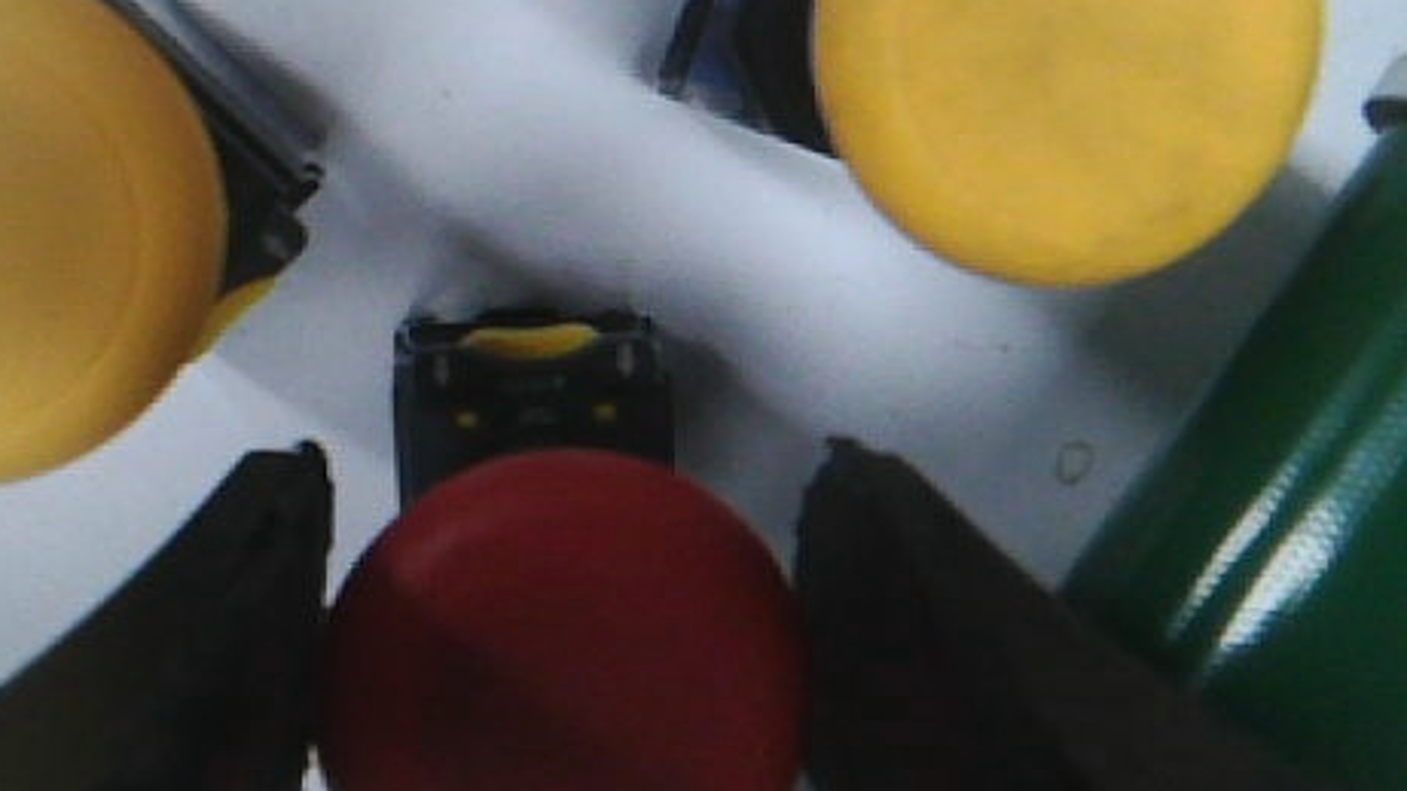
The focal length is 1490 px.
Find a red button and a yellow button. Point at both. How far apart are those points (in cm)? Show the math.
Red button: at (563, 664), depth ≈ 11.3 cm
Yellow button: at (1066, 22), depth ≈ 11.0 cm
Gap in the image plane ≈ 6.0 cm
Depth gap = 11.3 - 11.0 = 0.3 cm
Distance = sqrt(gap in the image plane^2 + depth gap^2) = sqrt(6.0^2 + 0.3^2) = 6.0 cm
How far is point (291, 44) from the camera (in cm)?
18.0
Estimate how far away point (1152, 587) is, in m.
0.128
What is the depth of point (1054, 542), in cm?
19.6
